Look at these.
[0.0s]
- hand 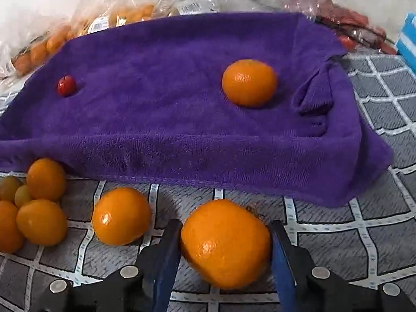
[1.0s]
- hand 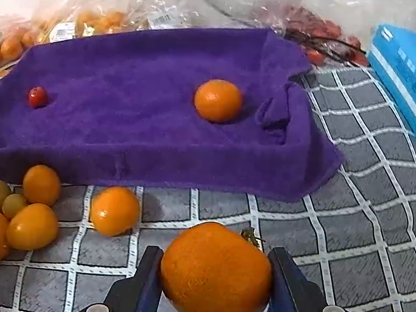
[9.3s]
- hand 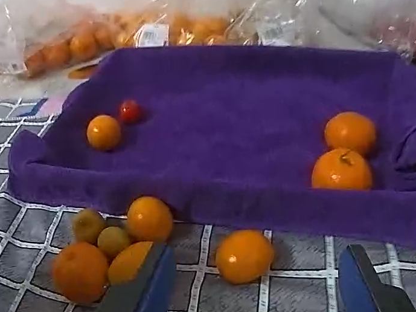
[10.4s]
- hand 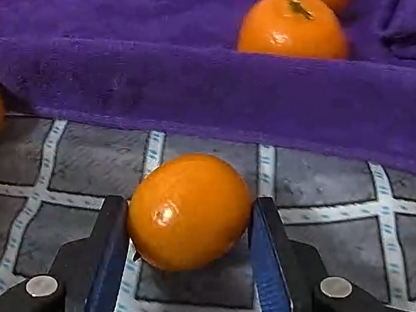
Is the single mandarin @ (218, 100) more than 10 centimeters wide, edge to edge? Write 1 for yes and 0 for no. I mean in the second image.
0
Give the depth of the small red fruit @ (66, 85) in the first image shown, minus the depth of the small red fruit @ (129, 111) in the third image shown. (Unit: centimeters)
-11.9 centimeters.
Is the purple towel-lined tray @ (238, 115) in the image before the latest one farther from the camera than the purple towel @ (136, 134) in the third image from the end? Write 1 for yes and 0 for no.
1
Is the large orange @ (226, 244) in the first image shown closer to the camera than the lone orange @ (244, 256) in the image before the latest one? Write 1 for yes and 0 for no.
1
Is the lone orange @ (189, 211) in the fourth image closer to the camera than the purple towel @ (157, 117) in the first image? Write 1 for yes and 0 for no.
1
